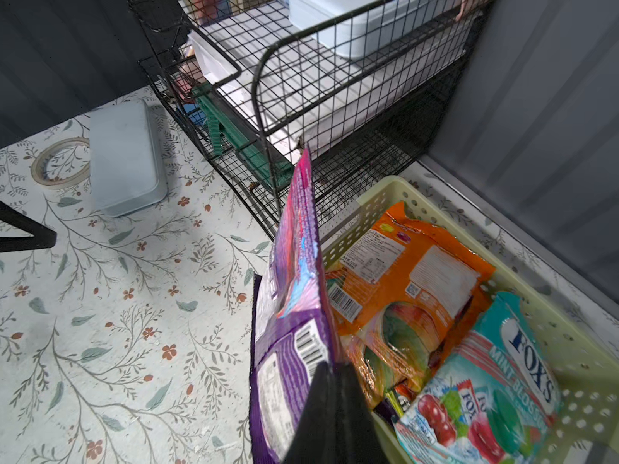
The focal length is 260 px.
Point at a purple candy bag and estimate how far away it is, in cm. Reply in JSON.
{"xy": [293, 332], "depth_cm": 11.2}
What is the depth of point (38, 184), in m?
0.396
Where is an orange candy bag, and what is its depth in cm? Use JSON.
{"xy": [402, 282], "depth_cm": 26.1}
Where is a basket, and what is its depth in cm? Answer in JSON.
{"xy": [603, 395], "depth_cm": 24.8}
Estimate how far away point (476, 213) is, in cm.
39.2
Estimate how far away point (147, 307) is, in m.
0.322
